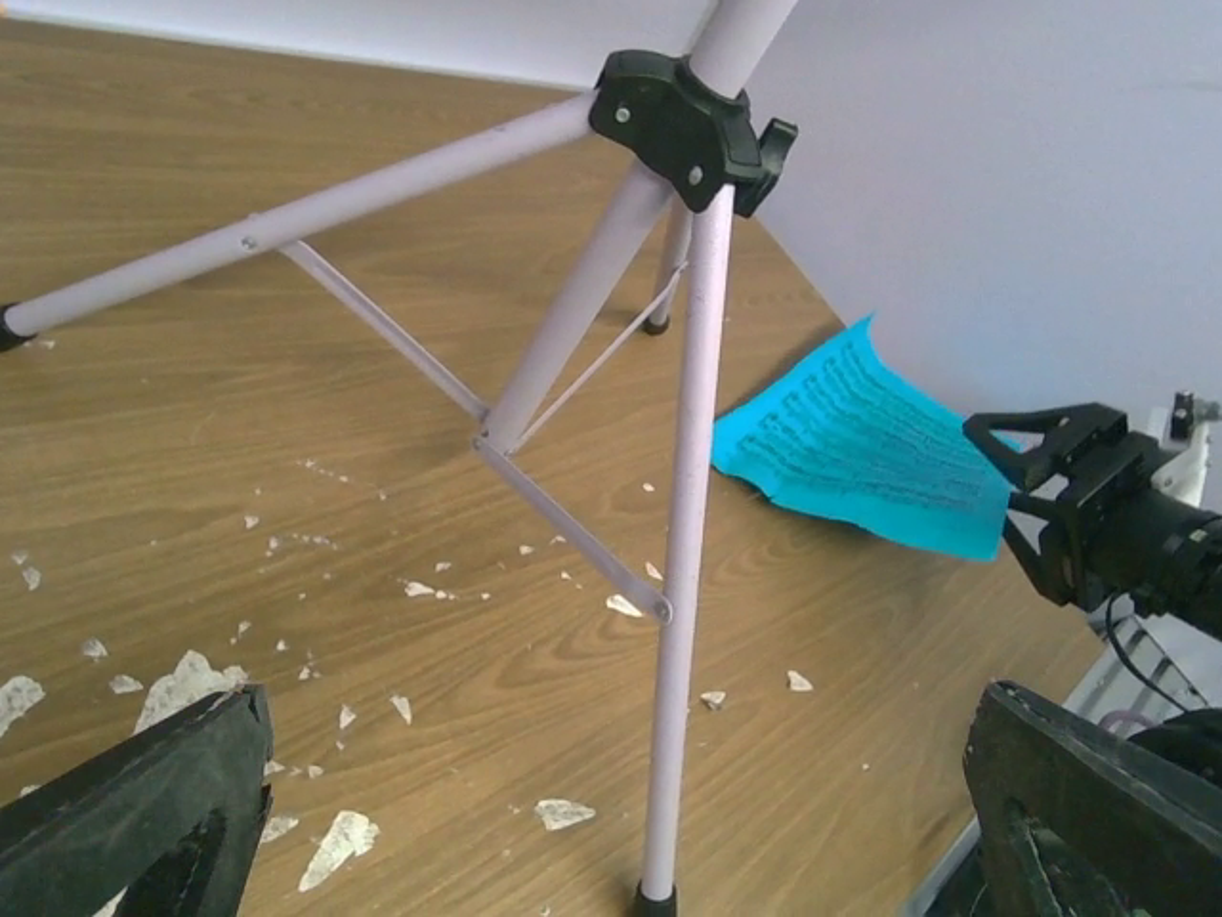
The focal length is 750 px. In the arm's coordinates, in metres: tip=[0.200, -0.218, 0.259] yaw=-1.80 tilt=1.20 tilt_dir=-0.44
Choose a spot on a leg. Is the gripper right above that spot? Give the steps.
Leg: pixel (711, 234)
Going straight down, the gripper lands: below the picture
Gap right in the picture ≈ 0.050 m
Gap up in the picture ≈ 0.181 m
Picture right, in the arm's axes = (cos(yaw), sin(yaw)) = (cos(-1.80), sin(-1.80)) = (-0.227, -0.974)
Picture up, in the arm's axes = (-sin(yaw), cos(yaw)) = (0.974, -0.227)
Move = gap right × picture right + gap up × picture up = 0.050 × (-0.227, -0.974) + 0.181 × (0.974, -0.227) = (0.165, -0.090) m
New position = tip + move = (0.200, -0.218) + (0.165, -0.090) = (0.365, -0.308) m
Distance to move = √(0.165² + (-0.090)²) = 0.188 m
Lined up (within 0.02 m)? 0.188 ≥ 0.02, so no
